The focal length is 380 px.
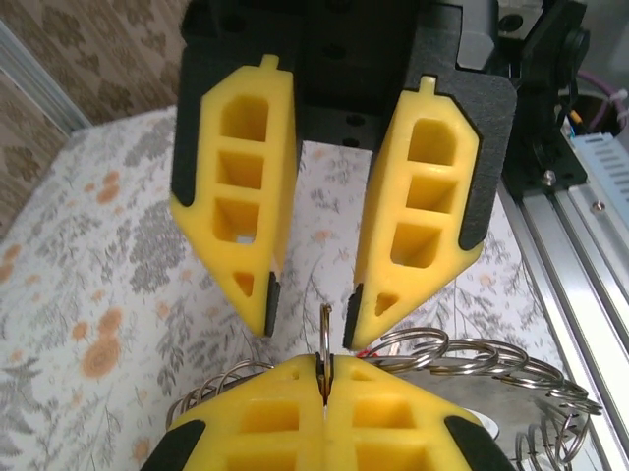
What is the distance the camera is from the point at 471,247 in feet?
0.292

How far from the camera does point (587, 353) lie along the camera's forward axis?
0.285 meters

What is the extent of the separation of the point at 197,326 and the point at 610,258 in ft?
1.276

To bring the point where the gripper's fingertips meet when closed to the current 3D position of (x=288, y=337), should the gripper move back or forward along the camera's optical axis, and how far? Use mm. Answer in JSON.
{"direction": "forward", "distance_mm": 266}

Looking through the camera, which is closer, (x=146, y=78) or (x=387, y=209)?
(x=387, y=209)

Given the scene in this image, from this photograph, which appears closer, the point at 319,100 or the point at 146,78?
the point at 319,100

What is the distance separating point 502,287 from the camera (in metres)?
0.333

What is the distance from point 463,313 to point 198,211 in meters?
0.293

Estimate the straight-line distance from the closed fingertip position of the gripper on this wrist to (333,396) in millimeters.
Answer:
23

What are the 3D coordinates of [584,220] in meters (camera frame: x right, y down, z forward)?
(0.245, -0.015, 0.348)

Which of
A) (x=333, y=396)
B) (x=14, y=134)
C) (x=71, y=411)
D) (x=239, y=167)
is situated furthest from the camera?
(x=14, y=134)

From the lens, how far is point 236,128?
95 mm

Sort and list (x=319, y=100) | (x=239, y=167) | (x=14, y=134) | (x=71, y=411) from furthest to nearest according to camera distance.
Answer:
(x=14, y=134), (x=71, y=411), (x=319, y=100), (x=239, y=167)

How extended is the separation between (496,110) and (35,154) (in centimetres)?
86.1

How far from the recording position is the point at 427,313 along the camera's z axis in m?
0.337

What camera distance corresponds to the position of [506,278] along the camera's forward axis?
33.7 centimetres

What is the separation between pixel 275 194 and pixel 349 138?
0.061 metres

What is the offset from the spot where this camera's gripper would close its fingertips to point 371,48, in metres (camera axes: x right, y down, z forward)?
(0.013, -0.085, 0.010)

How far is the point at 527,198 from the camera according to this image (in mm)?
382

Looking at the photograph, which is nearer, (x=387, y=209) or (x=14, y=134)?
(x=387, y=209)

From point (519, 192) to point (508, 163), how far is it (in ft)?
0.124

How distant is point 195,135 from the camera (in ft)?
0.291

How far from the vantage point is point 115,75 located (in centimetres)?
72.1

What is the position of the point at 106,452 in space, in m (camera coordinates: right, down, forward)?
(-0.189, 0.194, 0.338)

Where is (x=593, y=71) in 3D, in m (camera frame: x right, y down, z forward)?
(0.339, -0.203, 0.466)

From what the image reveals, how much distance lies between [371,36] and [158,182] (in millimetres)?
536

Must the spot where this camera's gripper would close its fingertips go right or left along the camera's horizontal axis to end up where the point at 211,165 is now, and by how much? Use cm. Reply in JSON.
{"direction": "left", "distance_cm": 2.6}
